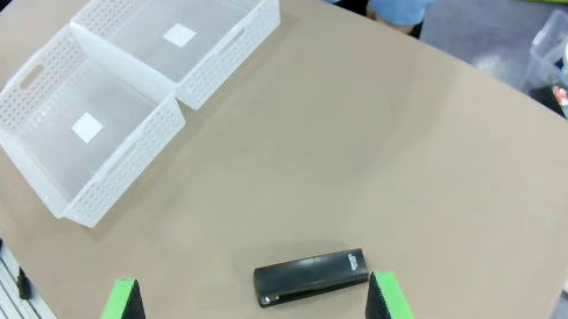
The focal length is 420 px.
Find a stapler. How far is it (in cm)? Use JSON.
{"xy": [313, 276], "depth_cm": 40.2}
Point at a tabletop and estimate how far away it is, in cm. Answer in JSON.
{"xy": [399, 146], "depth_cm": 48.5}
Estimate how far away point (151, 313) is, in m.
0.46
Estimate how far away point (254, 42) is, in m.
0.59
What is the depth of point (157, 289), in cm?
47.5
